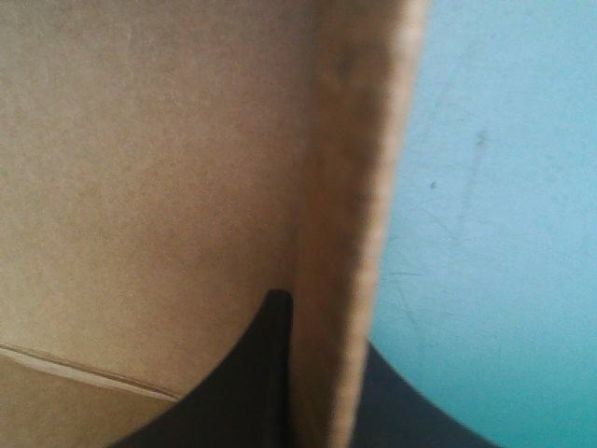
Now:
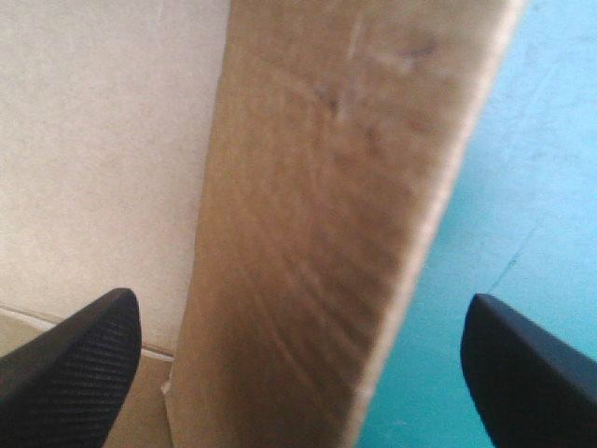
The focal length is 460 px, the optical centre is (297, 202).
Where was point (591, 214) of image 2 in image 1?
[411, 166]
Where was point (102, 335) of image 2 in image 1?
on the gripper
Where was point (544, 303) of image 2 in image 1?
[398, 224]
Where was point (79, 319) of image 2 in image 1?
on the gripper
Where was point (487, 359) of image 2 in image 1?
on the gripper
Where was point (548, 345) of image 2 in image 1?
on the gripper
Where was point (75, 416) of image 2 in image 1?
on the gripper
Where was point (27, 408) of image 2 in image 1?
on the gripper
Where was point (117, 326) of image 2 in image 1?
on the gripper
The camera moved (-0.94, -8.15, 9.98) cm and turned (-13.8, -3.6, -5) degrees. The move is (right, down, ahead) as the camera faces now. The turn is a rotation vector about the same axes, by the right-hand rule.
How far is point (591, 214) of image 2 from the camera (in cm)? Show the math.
Match in image 1: (411, 166)
Lens distortion: small
With the camera's turn undone = (411, 166) rotated by (13.8, 3.6, 5) degrees = (457, 61)
Disparity in y = 61 − 214 = -153 px
Pixels from centre = 61 − 202 = -141 px
Depth = (focal length × move down − pixels from centre × move ahead) ÷ disparity = (460 × (-8.15) − (-141) × 9.98) ÷ (-153) = (-3749 − (-1407.18)) ÷ (-153) = -2341.82 ÷ (-153) = 15.3 cm
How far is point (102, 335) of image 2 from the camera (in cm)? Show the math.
Match in image 1: it moves with the camera, so can't triangulate
Estimated depth ≈ 10.0 cm
